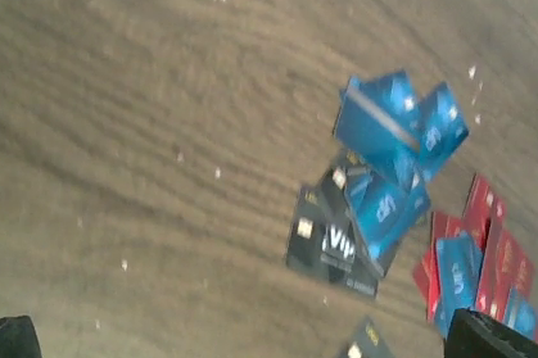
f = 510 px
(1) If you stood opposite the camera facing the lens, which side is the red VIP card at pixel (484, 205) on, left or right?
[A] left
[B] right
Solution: [A]
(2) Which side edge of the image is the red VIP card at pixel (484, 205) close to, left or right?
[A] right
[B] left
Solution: [A]
